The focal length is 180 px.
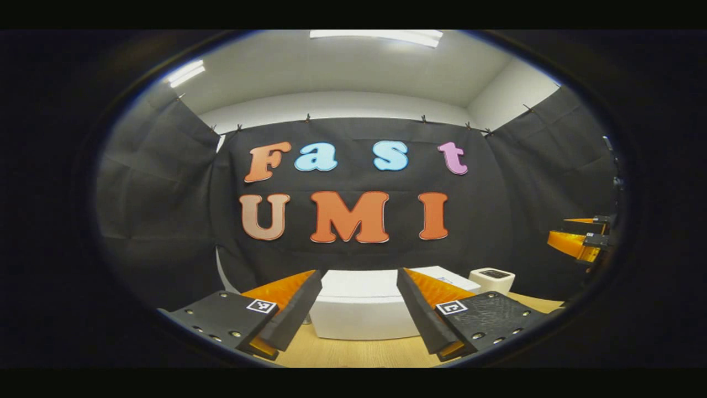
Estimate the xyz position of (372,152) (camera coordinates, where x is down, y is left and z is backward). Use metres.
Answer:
(-0.325, -0.098, -0.941)

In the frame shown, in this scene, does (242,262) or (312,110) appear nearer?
(242,262)

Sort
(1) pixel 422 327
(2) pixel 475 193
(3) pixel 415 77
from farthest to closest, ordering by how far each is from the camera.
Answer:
1. (3) pixel 415 77
2. (2) pixel 475 193
3. (1) pixel 422 327

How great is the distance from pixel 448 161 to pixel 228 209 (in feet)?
4.378

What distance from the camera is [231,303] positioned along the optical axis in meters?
0.063

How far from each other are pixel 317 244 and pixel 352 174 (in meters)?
0.438

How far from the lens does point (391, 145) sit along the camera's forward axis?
3.117 ft

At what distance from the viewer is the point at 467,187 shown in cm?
81.0

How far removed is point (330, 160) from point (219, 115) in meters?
1.776

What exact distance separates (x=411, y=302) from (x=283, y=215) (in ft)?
2.780

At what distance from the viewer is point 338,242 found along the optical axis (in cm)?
83.4

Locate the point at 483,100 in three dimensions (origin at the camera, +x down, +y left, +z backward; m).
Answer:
(-1.368, -1.508, -1.295)

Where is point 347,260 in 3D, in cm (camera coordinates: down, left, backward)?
(31.8, 3.6, -82.5)

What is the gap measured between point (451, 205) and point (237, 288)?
1347mm

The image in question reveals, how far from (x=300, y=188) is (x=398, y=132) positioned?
0.689 metres

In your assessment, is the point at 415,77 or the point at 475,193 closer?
the point at 475,193

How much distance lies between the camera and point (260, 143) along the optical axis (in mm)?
953

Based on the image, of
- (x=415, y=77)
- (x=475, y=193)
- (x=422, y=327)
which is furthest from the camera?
(x=415, y=77)

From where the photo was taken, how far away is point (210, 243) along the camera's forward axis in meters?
0.779

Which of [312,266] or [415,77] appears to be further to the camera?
[415,77]

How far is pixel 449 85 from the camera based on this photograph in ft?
4.627

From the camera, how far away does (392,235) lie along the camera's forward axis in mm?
844

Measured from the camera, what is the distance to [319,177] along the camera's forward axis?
0.897 m
